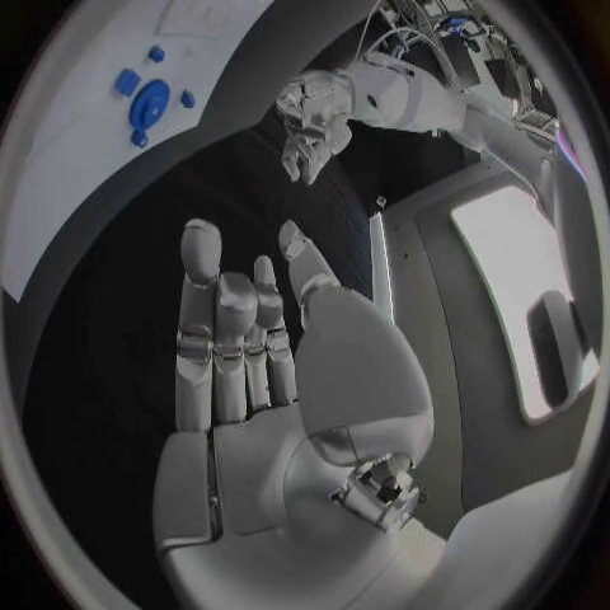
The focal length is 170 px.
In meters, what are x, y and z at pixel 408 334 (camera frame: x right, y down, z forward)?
(0.954, 0.213, 1.323)

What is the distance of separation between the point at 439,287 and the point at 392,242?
85.5cm

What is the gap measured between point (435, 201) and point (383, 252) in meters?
0.91

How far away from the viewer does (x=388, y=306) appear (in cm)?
160.3

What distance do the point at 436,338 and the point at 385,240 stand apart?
127.5cm

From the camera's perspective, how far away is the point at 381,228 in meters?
2.14

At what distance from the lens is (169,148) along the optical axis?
219 mm

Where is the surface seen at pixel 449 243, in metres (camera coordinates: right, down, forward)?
(1.507, -0.499, 1.300)

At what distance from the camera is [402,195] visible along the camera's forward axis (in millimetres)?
2087

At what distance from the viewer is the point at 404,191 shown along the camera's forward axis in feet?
6.70

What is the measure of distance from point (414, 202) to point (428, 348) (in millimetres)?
1679

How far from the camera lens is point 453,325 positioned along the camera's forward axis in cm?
103.6

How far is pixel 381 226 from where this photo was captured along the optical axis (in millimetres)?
2150

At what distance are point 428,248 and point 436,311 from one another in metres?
0.63

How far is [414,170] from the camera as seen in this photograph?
6.031ft

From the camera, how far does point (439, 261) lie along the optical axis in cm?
133.7

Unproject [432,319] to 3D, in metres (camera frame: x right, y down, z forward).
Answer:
(1.126, 0.101, 1.197)
